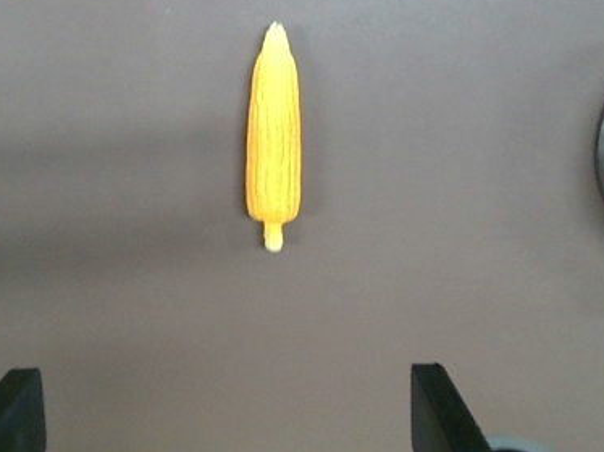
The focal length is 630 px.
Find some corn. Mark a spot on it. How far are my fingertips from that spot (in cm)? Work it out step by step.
Where the fingertips would meet: pixel (229, 373), depth: about 16.4 cm
Corn: pixel (272, 155), depth: about 55.9 cm
Ahead = object depth - fingertip depth = 55.9 - 16.4 = 39.5 cm
Right of the fingertips: about 1.2 cm
Down from the fingertips: about -5.1 cm
Straight-line distance = sqrt(ahead^2 + right^2 + down^2) = sqrt(39.5^2 + 1.2^2 + (-5.1)^2) = 39.8 cm
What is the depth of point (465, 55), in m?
0.586
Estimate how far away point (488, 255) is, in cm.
61.9
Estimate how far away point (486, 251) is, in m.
0.619
